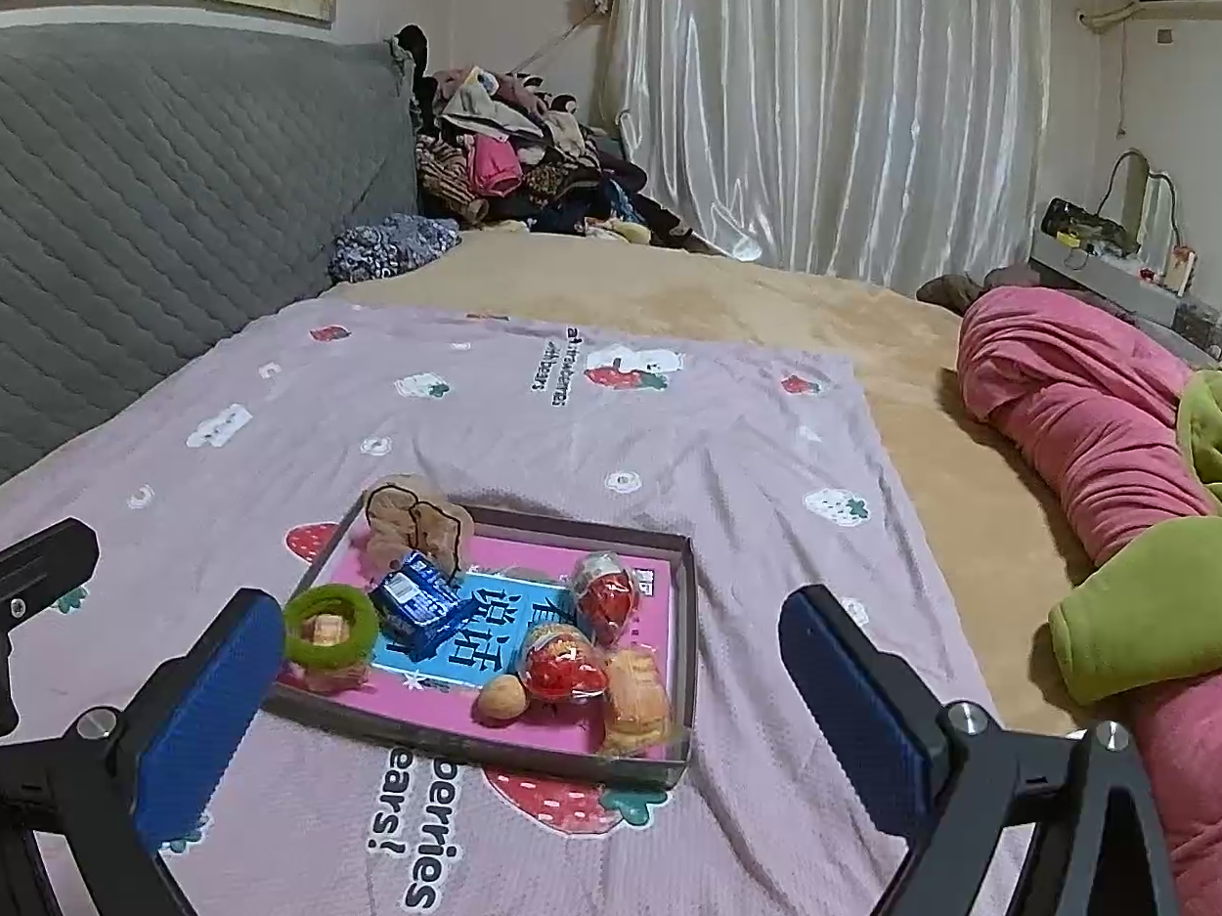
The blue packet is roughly 66 mm across.
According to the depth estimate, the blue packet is 433 mm from the camera.
